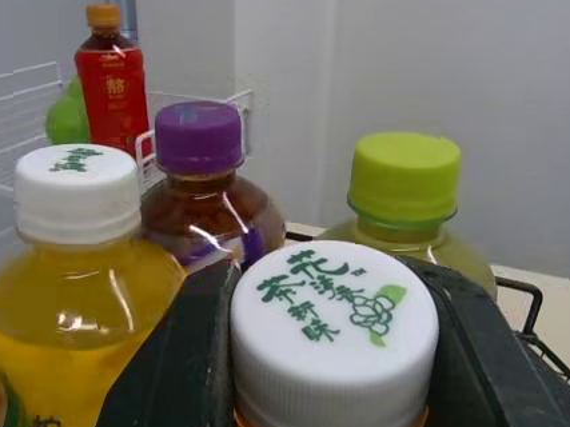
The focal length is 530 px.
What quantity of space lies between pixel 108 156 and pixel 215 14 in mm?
589

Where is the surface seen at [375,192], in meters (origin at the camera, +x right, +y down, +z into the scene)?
(0.026, -0.006, 0.154)

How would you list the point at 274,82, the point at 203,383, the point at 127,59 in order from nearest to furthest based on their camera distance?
1. the point at 203,383
2. the point at 127,59
3. the point at 274,82

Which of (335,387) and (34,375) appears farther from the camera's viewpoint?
(34,375)

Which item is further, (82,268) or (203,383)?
(82,268)

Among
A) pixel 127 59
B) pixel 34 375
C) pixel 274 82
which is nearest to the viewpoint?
pixel 34 375

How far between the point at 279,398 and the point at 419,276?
33 mm

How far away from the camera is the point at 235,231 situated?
204 mm

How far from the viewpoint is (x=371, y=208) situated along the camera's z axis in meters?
0.158

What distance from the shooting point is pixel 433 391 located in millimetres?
75

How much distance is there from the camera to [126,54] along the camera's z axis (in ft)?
1.086

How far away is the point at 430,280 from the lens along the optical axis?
86 millimetres

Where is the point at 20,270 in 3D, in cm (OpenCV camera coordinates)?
(-7.4, 1.6, 14.4)

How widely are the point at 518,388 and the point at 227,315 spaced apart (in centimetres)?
4.0

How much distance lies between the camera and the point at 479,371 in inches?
2.52

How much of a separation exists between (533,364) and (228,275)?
46 mm

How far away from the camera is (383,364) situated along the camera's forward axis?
0.067 metres

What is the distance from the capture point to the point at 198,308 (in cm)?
7.5

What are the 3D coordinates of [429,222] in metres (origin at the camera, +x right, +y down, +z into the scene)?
(0.042, 0.003, 0.155)

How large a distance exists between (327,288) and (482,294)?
2.3 cm

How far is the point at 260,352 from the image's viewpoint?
2.74 inches

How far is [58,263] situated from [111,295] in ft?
0.055

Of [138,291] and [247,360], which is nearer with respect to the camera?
[247,360]
